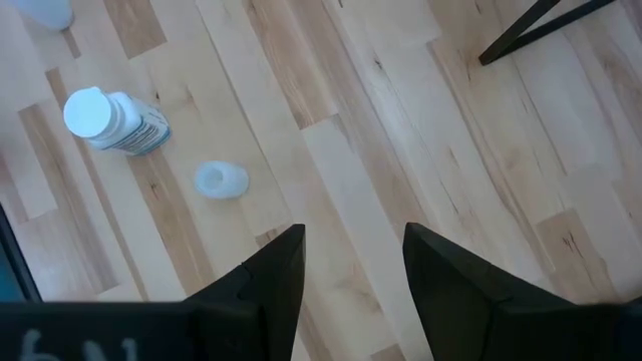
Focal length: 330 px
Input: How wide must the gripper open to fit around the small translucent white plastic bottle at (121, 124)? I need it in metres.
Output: 0.050m.
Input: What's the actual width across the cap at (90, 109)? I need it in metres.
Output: 0.040m.
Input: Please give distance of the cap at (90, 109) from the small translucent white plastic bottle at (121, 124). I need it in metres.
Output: 0.024m.
